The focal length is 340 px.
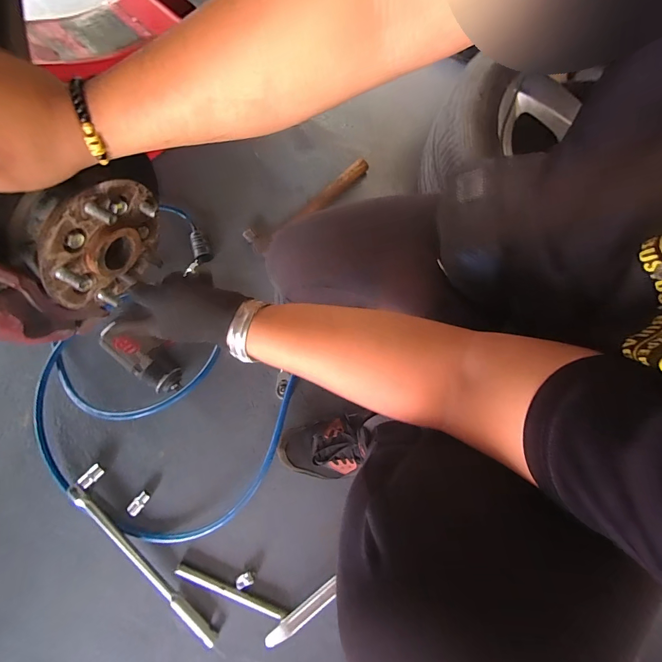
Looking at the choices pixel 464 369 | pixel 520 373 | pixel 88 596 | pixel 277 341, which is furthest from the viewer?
pixel 88 596

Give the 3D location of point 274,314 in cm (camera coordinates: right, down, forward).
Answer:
(-5.8, -1.7, 34.2)

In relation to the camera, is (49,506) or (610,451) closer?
(610,451)

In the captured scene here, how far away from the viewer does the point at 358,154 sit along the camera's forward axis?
780 millimetres

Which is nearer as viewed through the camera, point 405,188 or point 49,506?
point 49,506

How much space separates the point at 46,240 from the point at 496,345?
38.3 cm

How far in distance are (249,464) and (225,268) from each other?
15.65 inches

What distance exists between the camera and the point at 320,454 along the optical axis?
0.590 meters

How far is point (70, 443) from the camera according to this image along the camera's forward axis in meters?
0.632

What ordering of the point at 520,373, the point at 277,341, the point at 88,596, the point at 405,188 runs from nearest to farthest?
the point at 520,373
the point at 277,341
the point at 88,596
the point at 405,188

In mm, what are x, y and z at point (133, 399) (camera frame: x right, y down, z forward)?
(-408, 141, 697)

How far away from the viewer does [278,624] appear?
0.571 m

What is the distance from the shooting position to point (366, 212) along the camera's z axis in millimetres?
494

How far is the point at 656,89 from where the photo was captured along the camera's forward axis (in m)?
0.193

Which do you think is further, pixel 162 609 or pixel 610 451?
pixel 162 609

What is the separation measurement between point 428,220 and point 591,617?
1.281 feet

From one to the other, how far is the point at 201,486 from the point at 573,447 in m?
0.605

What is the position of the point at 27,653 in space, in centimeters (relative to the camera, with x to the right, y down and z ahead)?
(-48.2, 51.0, 53.7)

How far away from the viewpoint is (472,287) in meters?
0.369

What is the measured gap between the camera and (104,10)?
2.171ft

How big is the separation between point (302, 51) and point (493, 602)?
387mm

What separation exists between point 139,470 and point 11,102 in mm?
590

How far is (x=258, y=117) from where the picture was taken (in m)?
0.264
